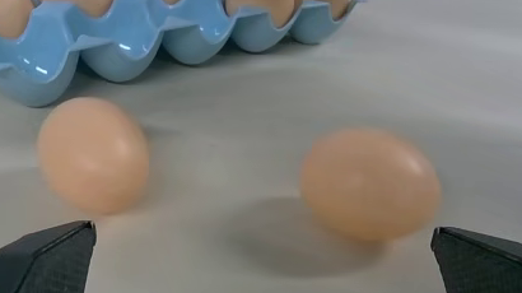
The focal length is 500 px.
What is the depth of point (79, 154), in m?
0.18
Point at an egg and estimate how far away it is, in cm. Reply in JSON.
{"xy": [93, 147], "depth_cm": 18.5}
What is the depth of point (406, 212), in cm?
17.3
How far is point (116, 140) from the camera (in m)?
0.19
